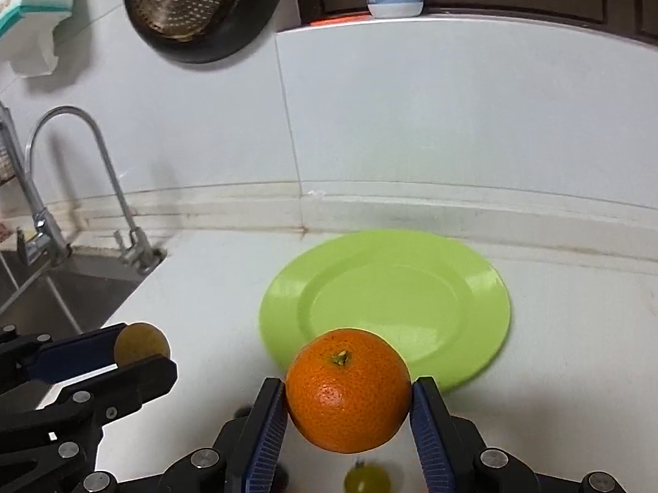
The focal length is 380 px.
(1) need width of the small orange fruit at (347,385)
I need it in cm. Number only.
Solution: 3.8
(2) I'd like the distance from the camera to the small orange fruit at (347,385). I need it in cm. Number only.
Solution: 10.4
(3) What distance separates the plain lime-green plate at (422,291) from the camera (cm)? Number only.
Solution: 34.5
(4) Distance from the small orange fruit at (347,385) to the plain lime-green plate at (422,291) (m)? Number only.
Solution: 0.252
